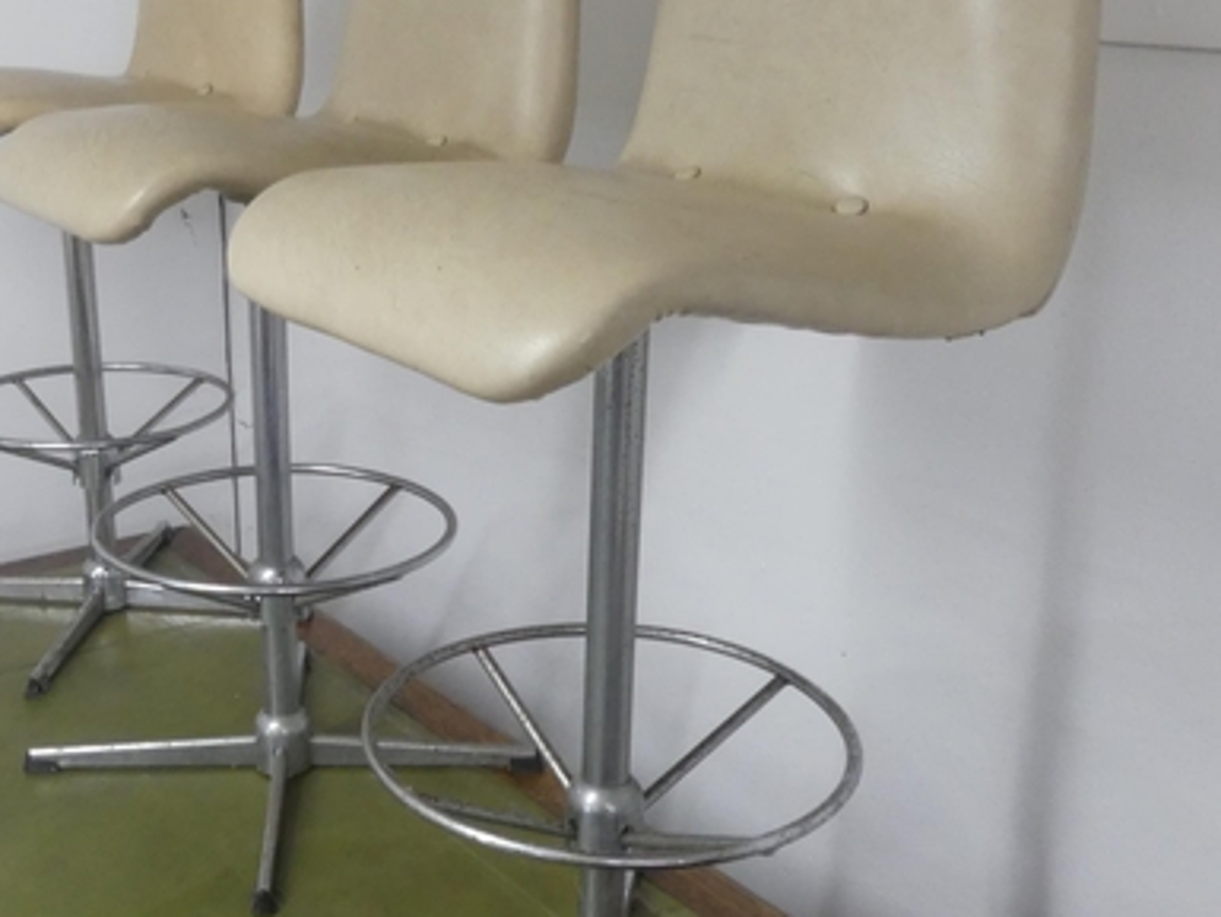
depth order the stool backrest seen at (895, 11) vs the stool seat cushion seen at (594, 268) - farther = stool backrest
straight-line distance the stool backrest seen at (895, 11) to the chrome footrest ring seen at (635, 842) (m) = 0.68
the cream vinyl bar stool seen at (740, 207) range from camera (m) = 1.74
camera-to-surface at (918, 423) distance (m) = 2.23
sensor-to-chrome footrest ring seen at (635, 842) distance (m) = 1.98
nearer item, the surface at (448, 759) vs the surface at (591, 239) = surface at (591, 239)
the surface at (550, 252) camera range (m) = 1.57
